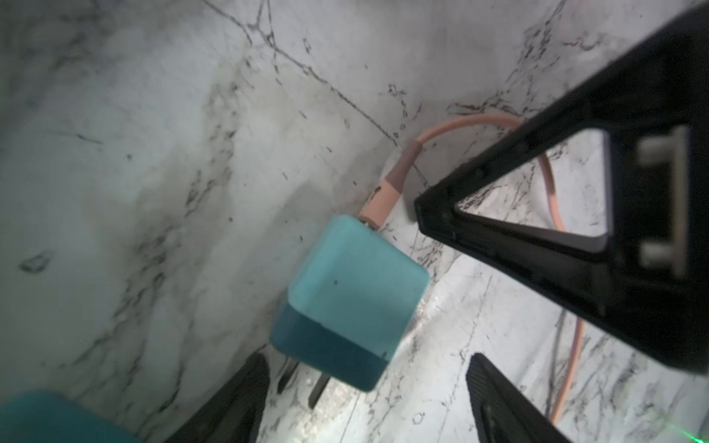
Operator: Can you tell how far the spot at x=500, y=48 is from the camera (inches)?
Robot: Approx. 4.4 inches
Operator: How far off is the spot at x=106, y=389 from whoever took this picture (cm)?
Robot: Approx. 7.6 centimeters
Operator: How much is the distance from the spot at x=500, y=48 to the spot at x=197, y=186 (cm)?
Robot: Approx. 13.7 centimeters
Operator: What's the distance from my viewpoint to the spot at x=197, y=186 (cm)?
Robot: Approx. 8.0 centimeters
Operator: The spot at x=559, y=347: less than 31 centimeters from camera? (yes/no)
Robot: Yes
